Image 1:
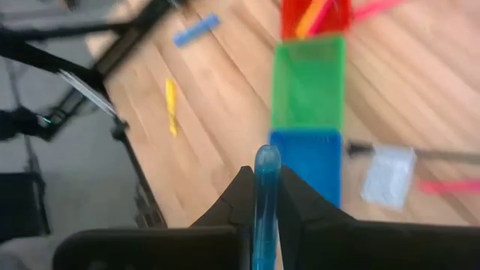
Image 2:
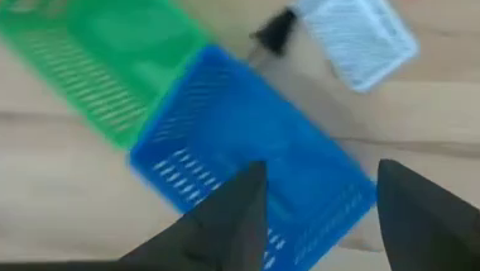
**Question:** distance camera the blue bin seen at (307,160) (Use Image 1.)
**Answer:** 17.1 inches

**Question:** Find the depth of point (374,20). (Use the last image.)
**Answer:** 11.1 inches

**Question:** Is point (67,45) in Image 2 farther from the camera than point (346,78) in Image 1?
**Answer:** no

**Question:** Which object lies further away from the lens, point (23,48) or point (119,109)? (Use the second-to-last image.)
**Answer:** point (119,109)

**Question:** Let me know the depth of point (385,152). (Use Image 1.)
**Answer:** 15.1 inches

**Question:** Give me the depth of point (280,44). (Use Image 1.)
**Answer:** 16.7 inches

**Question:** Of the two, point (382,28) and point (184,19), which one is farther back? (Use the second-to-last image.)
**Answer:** point (184,19)

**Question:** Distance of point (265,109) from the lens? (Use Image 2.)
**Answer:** 13.0 inches

